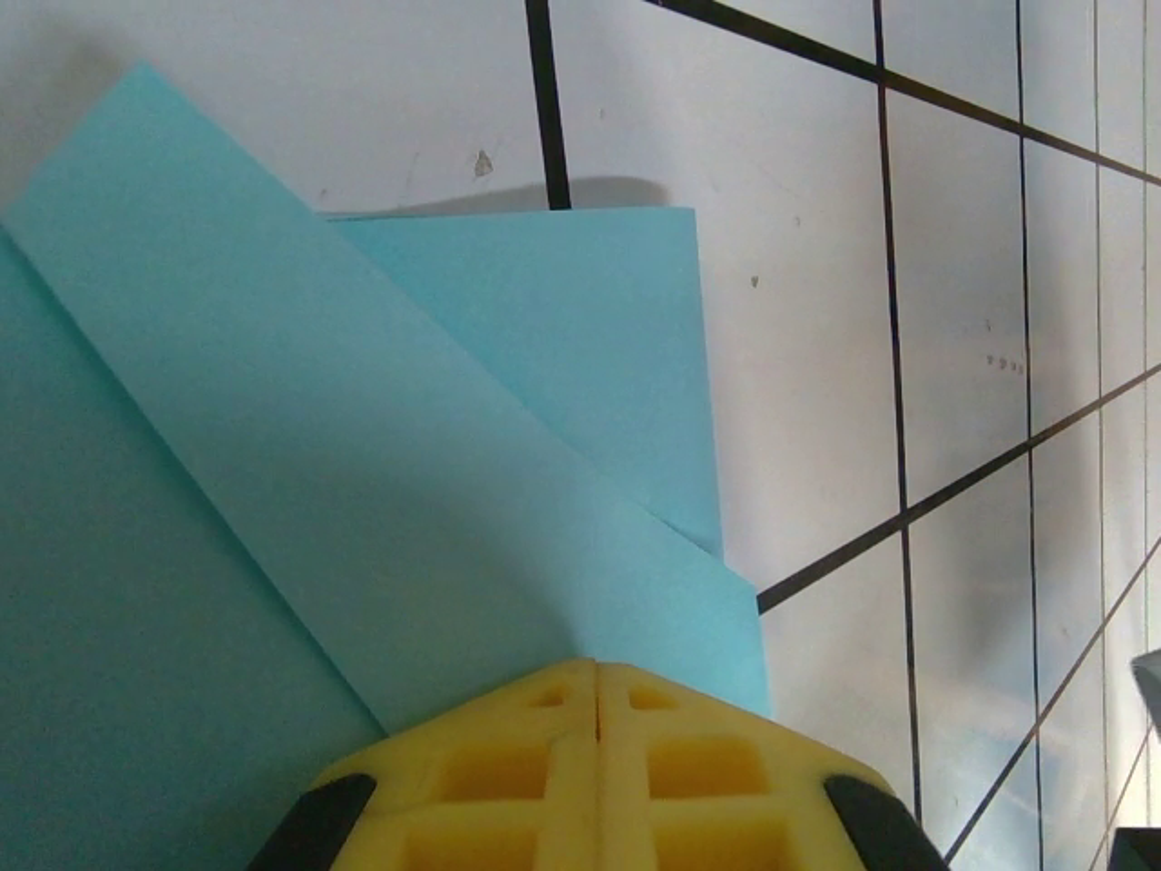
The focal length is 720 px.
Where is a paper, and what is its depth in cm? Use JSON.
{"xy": [445, 545], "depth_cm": 7.8}
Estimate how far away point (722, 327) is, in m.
0.12
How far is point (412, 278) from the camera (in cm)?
7.7
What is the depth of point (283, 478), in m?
0.07
